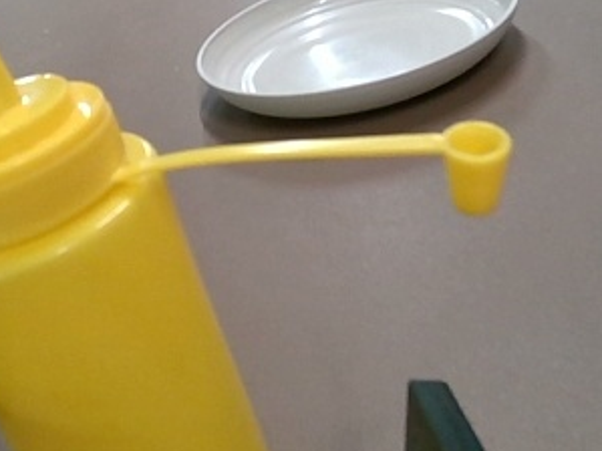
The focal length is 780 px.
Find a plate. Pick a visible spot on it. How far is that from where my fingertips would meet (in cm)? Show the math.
Where the fingertips would meet: at (185, 395), depth ≈ 16.4 cm
Plate: at (359, 39), depth ≈ 50.5 cm
Ahead = object depth − fingertip depth = 50.5 − 16.4 = 34.1 cm
Right of the fingertips ≈ 9.0 cm
Down from the fingertips ≈ -10.7 cm
Total distance = √(ahead² + right² + down²) = √(34.1² + 9.0² + (-10.7)²) = 36.9 cm
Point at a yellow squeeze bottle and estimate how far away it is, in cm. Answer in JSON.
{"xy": [55, 270], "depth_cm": 12.1}
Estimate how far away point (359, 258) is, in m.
0.318
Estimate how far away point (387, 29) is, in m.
0.506
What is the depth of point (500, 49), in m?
0.450
